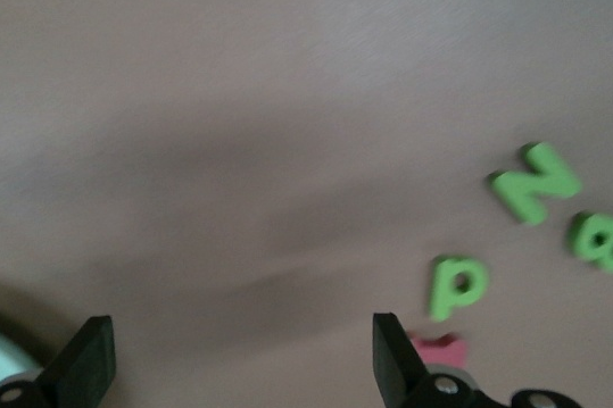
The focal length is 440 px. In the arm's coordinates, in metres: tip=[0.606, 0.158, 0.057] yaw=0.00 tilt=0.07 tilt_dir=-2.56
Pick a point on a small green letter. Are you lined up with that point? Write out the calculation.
Small green letter: pixel (458, 277)
Where the gripper would land: (258, 257)
Error right in the picture ≈ 0.102 m
Error up in the picture ≈ -0.010 m
Picture right, in the arm's axes = (cos(yaw), sin(yaw)) = (cos(0.00), sin(0.00)) = (1.000, 0.000)
Picture up, in the arm's axes = (-sin(yaw), cos(yaw)) = (0.000, 1.000)
Move = error right × picture right + error up × picture up = 0.102 × (1.000, 0.000) + (-0.010) × (0.000, 1.000) = (0.102, -0.010) m
Target = tip + move = (0.606, 0.158) + (0.102, -0.010) = (0.708, 0.148) m
Distance to move = √(0.102² + (-0.010)²) = 0.102 m
Lined up (within 0.02 m)? 0.102 ≥ 0.02, so no
